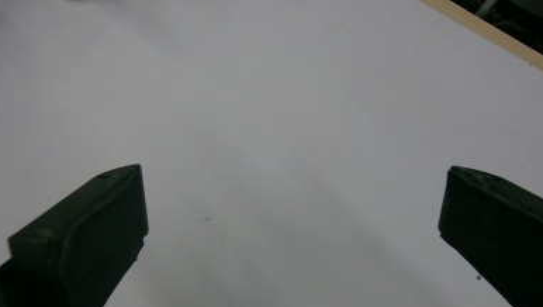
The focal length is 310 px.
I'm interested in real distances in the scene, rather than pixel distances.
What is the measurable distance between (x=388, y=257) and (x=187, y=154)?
0.500 ft

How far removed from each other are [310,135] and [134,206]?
0.584 feet

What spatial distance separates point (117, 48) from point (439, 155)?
0.287 meters

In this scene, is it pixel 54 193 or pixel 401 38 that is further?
pixel 401 38

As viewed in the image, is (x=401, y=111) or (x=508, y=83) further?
(x=508, y=83)

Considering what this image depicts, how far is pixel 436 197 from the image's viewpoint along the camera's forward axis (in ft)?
0.754

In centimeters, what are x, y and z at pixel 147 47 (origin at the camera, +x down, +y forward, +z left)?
(-9.4, 26.8, 11.0)

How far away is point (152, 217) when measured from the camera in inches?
7.41

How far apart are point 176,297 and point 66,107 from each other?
159 millimetres

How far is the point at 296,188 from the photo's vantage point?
8.49 inches

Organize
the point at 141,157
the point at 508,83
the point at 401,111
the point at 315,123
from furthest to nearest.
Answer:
1. the point at 508,83
2. the point at 401,111
3. the point at 315,123
4. the point at 141,157

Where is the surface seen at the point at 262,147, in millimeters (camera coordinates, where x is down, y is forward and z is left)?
(-5, 230, 7)

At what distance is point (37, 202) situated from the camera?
0.595ft

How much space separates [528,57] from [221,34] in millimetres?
386

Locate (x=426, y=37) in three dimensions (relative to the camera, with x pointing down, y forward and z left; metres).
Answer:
(-0.130, 0.345, -0.174)

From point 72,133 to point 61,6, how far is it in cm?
15.2

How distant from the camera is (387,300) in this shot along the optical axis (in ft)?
0.604

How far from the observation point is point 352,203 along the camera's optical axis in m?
0.216

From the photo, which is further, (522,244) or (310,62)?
(310,62)

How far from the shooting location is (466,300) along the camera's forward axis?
0.191m

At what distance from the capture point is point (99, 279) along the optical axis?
6.5cm

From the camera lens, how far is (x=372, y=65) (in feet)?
0.993

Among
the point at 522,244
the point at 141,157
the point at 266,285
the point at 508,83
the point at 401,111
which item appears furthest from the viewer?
the point at 508,83
